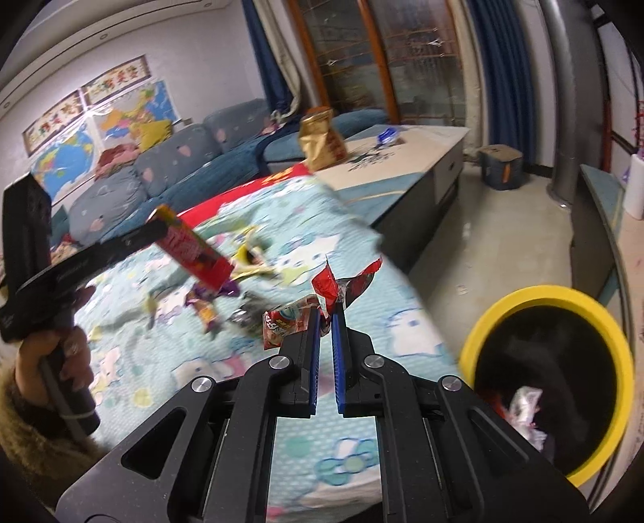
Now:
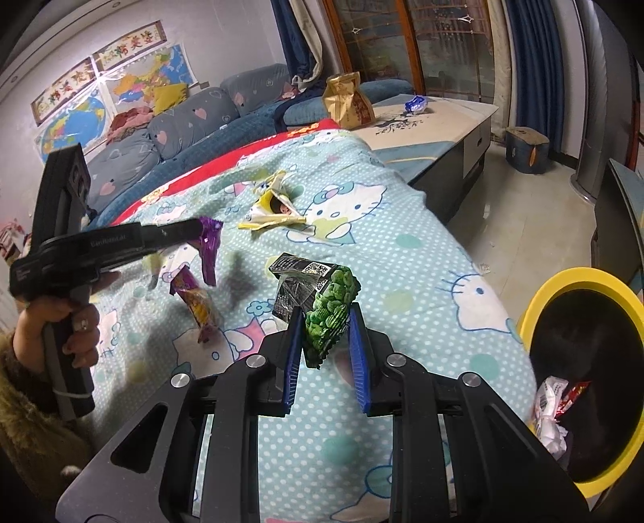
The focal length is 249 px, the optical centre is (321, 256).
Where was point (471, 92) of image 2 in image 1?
[444, 115]
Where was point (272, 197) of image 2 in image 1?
[246, 251]
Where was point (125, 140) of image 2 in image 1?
[113, 177]
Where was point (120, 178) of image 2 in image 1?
[109, 215]
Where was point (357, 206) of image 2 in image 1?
[316, 255]
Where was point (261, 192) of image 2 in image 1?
[238, 245]
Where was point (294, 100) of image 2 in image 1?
[274, 136]
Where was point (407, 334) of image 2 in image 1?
hidden
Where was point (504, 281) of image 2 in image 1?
[482, 299]
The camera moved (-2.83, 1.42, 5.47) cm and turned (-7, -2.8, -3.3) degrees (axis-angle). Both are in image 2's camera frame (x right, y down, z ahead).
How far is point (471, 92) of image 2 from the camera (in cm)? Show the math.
Match in image 1: (444, 115)
Lens distortion: too large to triangulate
Depth by eye ≈ 153.7 cm
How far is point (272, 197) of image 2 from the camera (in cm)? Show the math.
Match in image 1: (246, 251)
Lens distortion: small
With the camera's turn undone = (246, 251) rotated by (7, 2.8, 3.3) degrees = (260, 217)
Shift in y = 217 - 197 = 20 px
Pixels from centre = 217 - 256 = -39 px
Depth = (focal length * move down - pixels from centre * move ahead) / shift = (249 * 1.42 - (-39) * 5.47) / 20 = (353.58 - (-213.33)) / 20 = 566.91 / 20 = 28.3 cm
